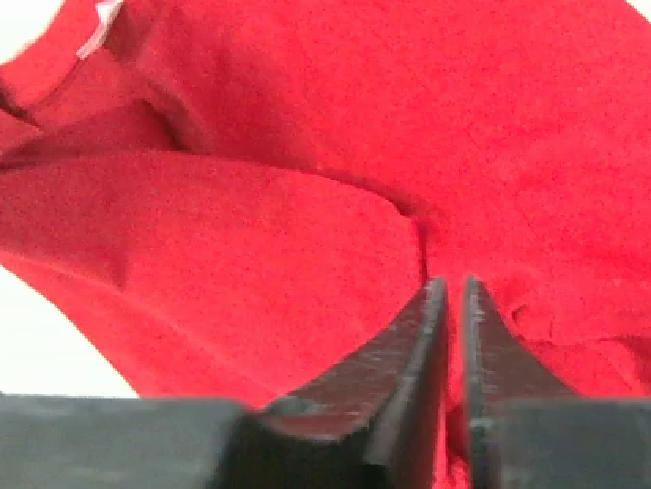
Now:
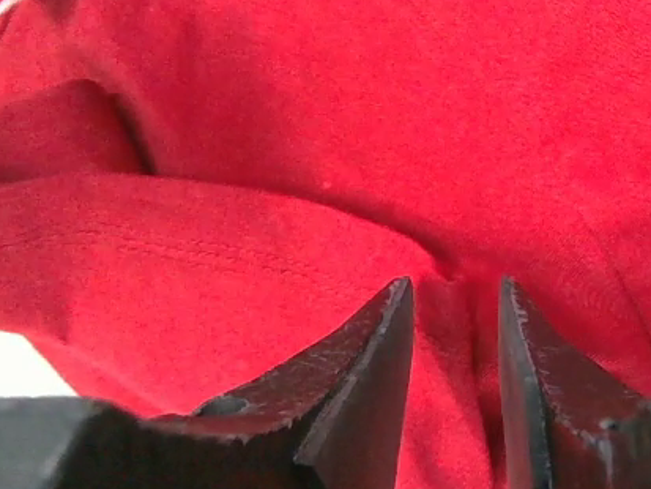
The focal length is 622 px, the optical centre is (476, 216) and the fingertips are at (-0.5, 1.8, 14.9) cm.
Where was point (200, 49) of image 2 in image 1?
[230, 72]
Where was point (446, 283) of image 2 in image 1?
[410, 224]
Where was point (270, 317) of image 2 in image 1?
[278, 259]
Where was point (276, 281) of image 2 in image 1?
[284, 232]
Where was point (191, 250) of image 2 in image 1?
[221, 210]
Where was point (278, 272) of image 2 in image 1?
[285, 225]
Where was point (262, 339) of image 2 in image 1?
[272, 276]
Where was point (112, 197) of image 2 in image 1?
[161, 171]
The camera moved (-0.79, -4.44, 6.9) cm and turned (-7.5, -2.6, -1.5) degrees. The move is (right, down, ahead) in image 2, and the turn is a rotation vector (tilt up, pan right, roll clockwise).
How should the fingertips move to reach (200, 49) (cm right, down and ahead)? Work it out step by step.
In image 1: (230, 72)
Lens distortion: small
With the camera's turn undone = (230, 72) rotated by (7.5, 2.6, 1.5) degrees = (258, -20)
Disparity in y = -20 - 49 = -69 px
Pixels from centre = -20 - 216 = -236 px
Depth = (focal length * move down - pixels from centre * move ahead) / disparity = (622 * (-4.44) - (-236) * 6.9) / (-69) = (-2761.68 - (-1628.4)) / (-69) = -1133.28 / (-69) = 16.4 cm
Right of the camera = (x - centre x) * depth / focal length = (200 - 476) * 16.4 / 622 = -7.3 cm
Down from the camera = (y - centre y) * depth / focal length = (49 - 216) * 16.4 / 622 = -4.4 cm
From the fingertips = (right, down, depth) - fingertips = (-7.3, -4.4, 16.4) - (-0.5, 1.8, 14.9) = (-6.8, -6.2, 1.5) cm
Between the fingers? no
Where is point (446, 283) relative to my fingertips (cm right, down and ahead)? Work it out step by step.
In image 1: (410, 224)
Lens distortion: small
With the camera's turn undone = (410, 224) rotated by (7.5, 2.6, 1.5) degrees = (439, 141)
Disparity in y = 141 - 283 = -142 px
Pixels from centre = 141 - 216 = -75 px
Depth = (focal length * move down - pixels from centre * move ahead) / disparity = (622 * (-4.44) - (-75) * 6.9) / (-142) = (-2761.68 - (-517.5)) / (-142) = -2244.18 / (-142) = 15.8 cm
Right of the camera = (x - centre x) * depth / focal length = (446 - 476) * 15.8 / 622 = -0.8 cm
Down from the camera = (y - centre y) * depth / focal length = (283 - 216) * 15.8 / 622 = 1.7 cm
From the fingertips = (right, down, depth) - fingertips = (-0.8, 1.7, 15.8) - (-0.5, 1.8, 14.9) = (-0.3, -0.1, 0.9) cm
Between the fingers? maybe
